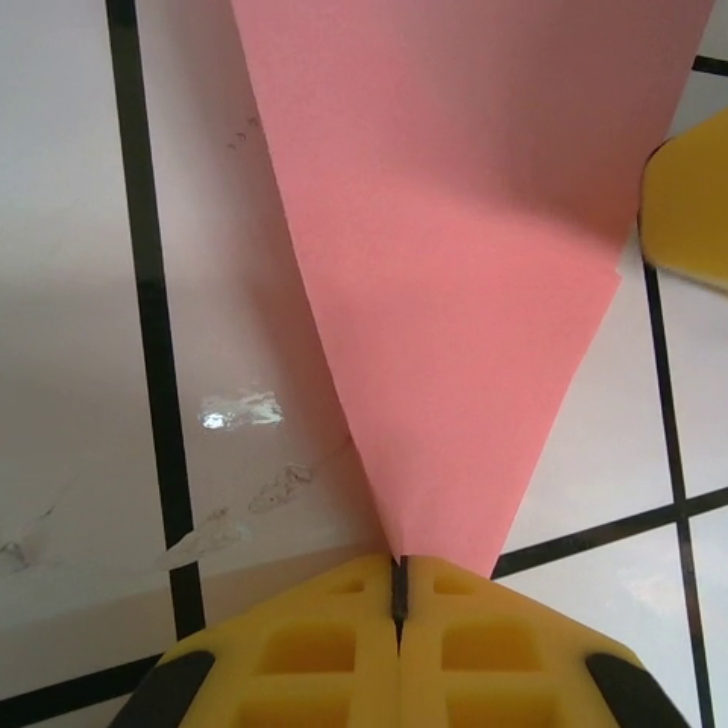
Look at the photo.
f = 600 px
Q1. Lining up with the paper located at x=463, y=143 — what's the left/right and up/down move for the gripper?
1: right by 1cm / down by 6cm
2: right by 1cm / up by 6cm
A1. 2

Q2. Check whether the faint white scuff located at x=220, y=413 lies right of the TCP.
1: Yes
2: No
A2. 2

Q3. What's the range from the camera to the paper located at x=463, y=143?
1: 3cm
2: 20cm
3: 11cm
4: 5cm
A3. 3

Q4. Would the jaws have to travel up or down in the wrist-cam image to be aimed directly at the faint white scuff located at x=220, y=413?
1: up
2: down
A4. 1

